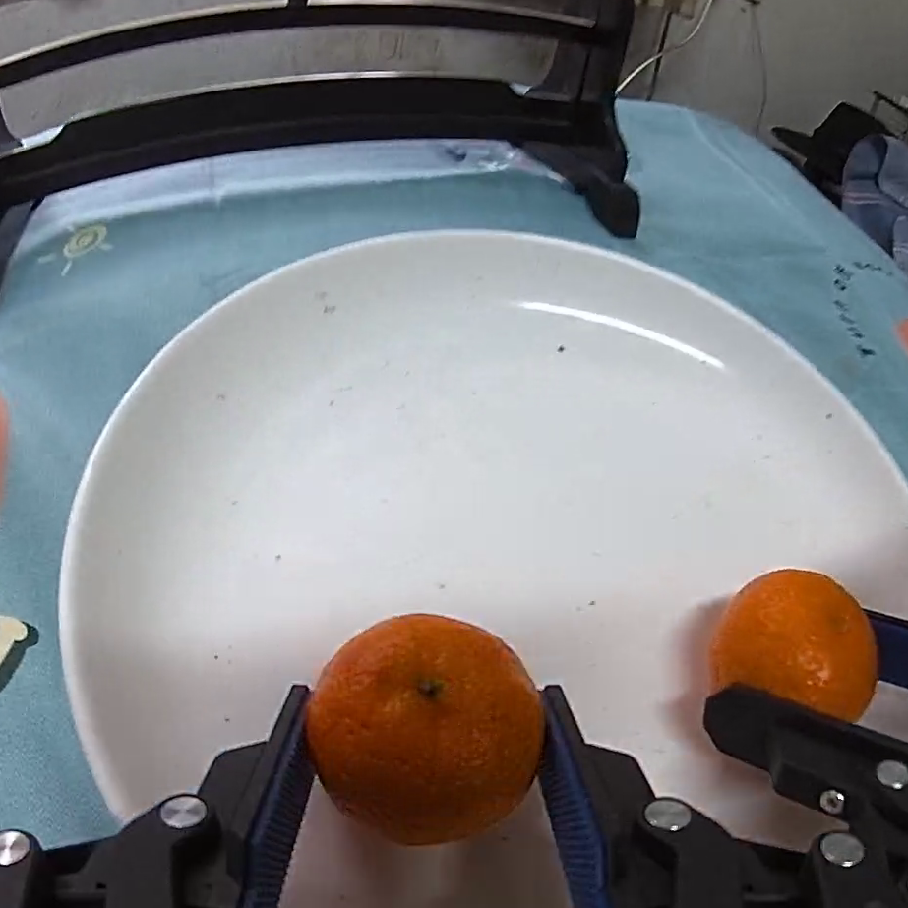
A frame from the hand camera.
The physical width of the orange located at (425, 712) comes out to 4.3 cm.
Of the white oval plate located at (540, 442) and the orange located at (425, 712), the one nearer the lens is the orange.
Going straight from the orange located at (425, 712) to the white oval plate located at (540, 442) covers 11.7 cm.
